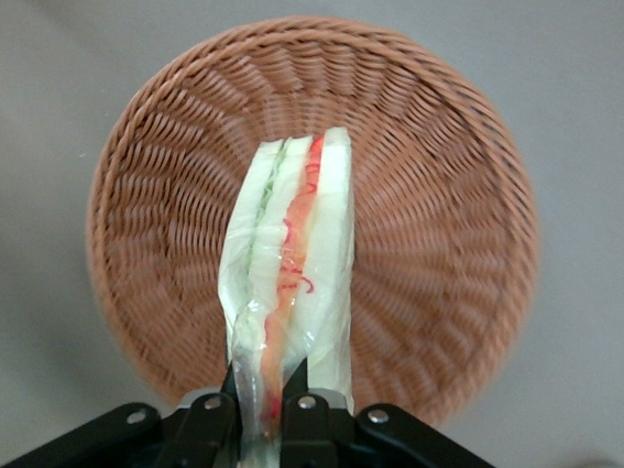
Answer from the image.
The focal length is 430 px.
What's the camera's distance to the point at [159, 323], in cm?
Approximately 31.9 cm.
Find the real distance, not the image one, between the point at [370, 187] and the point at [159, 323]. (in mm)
Approximately 187 mm.
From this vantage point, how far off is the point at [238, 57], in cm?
Approximately 26.3 cm.
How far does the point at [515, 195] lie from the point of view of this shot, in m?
Approximately 0.255 m.
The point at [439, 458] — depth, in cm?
Approximately 9.4 cm.
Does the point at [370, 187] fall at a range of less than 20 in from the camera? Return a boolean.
True
